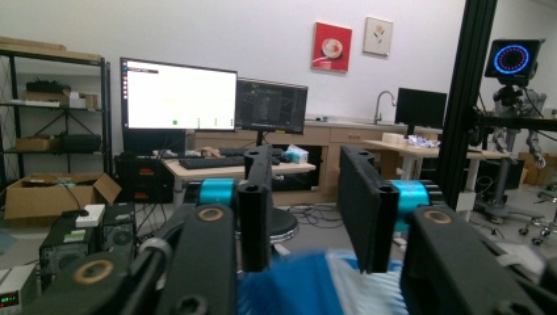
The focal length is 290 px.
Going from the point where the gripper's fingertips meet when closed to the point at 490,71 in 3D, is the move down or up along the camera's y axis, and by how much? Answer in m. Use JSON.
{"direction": "up", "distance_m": 0.307}

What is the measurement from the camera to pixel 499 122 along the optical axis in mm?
1048

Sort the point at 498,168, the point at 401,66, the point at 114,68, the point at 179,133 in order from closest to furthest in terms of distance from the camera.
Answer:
1. the point at 179,133
2. the point at 114,68
3. the point at 498,168
4. the point at 401,66

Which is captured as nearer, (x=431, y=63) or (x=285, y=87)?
(x=285, y=87)

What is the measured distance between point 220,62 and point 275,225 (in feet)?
7.231

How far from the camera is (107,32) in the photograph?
2.504 m

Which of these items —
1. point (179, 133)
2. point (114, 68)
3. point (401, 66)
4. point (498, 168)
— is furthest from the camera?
point (401, 66)

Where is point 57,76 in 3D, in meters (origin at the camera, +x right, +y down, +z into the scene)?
(-1.914, -0.696, 2.442)

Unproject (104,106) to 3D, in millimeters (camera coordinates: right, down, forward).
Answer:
(-1480, -428, 2406)

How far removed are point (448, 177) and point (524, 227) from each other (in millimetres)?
2151

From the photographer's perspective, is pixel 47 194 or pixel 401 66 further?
pixel 401 66

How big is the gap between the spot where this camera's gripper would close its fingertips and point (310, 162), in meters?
2.767

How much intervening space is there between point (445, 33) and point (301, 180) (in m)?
2.982

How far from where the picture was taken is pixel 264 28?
118.51 inches

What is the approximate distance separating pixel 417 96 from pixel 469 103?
5.963 ft

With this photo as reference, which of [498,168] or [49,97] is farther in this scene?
[498,168]

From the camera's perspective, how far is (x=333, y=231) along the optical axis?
231.3 centimetres

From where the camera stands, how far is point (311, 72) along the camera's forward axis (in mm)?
3302

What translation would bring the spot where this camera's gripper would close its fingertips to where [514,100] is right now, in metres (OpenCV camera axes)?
(0.822, -0.209, 0.885)

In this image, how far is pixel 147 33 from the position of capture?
2.624 metres

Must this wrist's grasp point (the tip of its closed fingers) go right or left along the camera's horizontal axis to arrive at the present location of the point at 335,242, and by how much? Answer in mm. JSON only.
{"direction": "right", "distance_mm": 415}

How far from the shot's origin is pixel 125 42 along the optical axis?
101.19 inches

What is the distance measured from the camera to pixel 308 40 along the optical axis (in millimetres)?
3212

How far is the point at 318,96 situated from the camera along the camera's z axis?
11.104ft

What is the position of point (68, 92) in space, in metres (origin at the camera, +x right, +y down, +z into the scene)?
(-1.700, -0.525, 2.292)

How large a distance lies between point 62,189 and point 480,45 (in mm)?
2503

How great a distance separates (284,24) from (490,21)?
2323 mm
